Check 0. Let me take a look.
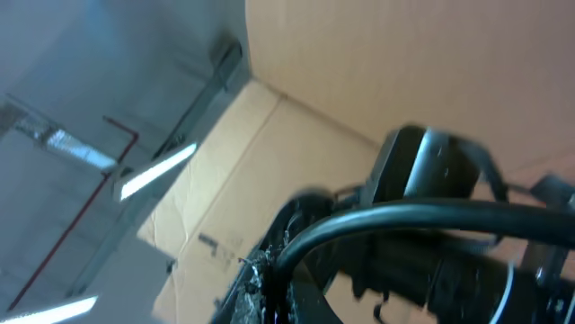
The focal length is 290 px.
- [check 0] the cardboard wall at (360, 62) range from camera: 0.666m
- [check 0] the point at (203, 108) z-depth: 4.124m
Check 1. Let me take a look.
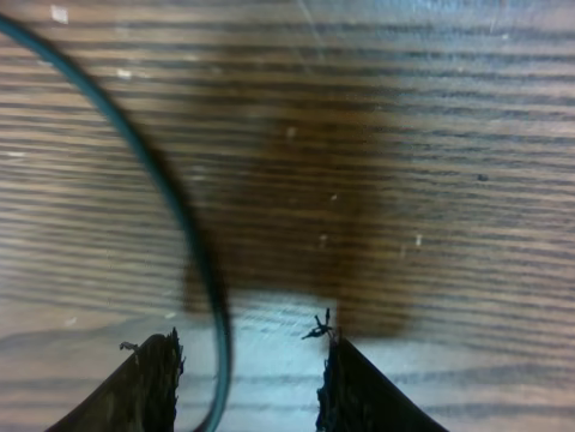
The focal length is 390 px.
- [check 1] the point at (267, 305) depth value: 0.103m
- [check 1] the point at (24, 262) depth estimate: 0.107m
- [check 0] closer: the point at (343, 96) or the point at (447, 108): the point at (447, 108)
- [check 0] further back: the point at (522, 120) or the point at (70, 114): the point at (70, 114)
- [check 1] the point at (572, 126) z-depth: 0.083m
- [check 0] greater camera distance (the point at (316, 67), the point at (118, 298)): the point at (118, 298)
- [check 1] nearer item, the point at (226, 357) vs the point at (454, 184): the point at (454, 184)
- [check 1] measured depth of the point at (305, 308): 0.102m
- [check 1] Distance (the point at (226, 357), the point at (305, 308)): 0.029m
